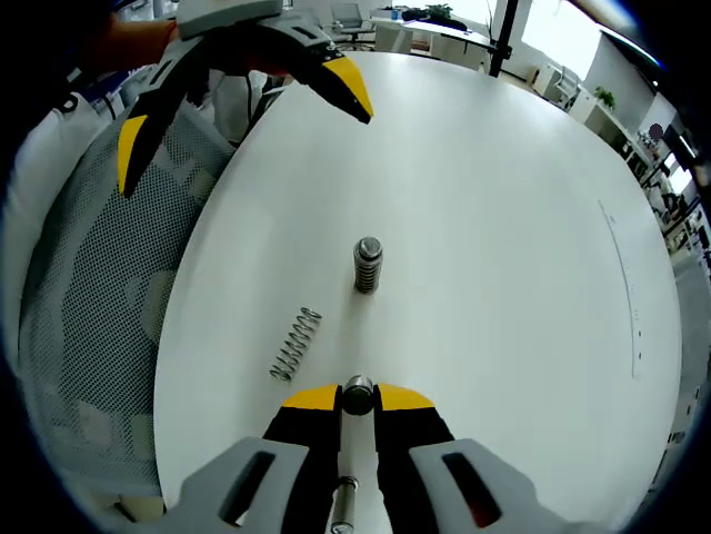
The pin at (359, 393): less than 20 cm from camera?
yes
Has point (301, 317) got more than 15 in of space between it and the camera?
no
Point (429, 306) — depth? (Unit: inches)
approx. 6.6 in
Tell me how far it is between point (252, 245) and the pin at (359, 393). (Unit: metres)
approx. 0.148 m
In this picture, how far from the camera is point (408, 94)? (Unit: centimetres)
approx. 29.1 cm
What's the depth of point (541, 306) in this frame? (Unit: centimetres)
approx. 16.5 cm
